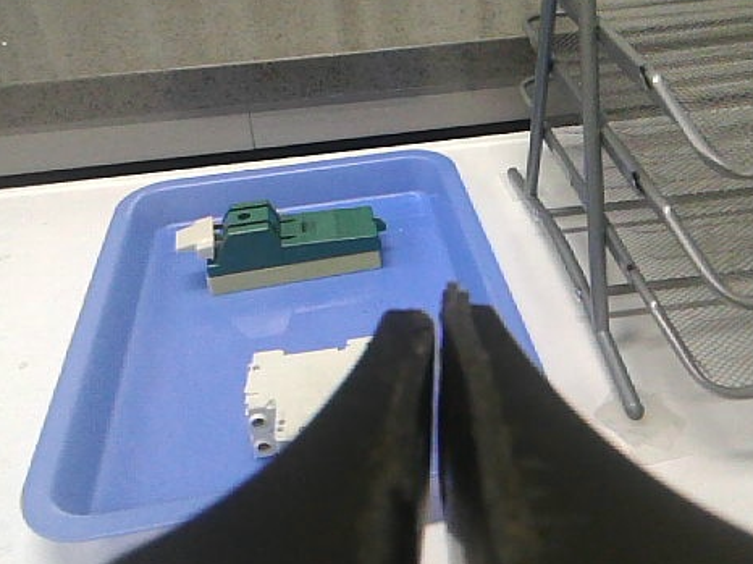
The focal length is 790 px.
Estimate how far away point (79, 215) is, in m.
0.652
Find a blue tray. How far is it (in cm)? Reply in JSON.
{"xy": [141, 445], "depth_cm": 43.3}
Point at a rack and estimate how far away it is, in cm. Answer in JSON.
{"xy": [727, 54], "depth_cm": 52.4}
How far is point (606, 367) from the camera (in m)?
0.471
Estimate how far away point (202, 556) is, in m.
0.061
